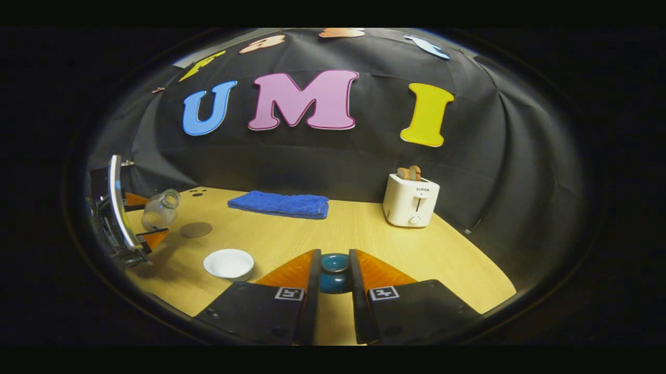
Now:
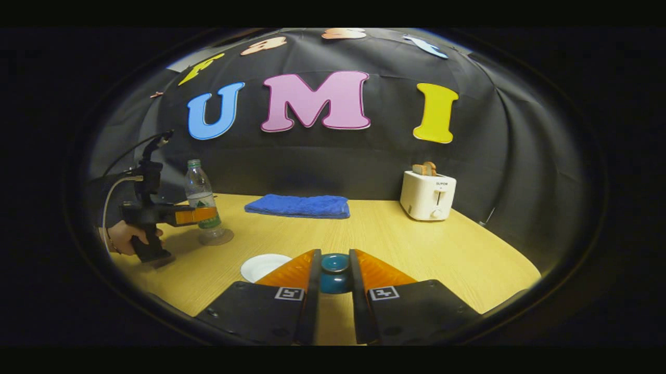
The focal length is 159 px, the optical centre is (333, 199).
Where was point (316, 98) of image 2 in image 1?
[302, 98]
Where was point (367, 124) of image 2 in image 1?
[352, 125]
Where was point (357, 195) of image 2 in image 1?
[339, 195]
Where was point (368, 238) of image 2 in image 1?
[337, 241]
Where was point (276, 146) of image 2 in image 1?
[260, 144]
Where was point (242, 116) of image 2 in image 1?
[232, 113]
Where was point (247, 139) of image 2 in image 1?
[234, 137]
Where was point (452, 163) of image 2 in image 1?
[441, 168]
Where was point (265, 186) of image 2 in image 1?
[249, 182]
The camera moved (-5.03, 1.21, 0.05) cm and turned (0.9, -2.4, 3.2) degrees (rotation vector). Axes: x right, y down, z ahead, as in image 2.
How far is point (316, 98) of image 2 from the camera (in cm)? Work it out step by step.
Match in image 1: (302, 98)
Lens distortion: too large to triangulate
Depth by eye: about 42.1 cm
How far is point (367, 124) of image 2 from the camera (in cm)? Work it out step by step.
Match in image 1: (352, 125)
Lens distortion: too large to triangulate
Depth by eye: about 47.4 cm
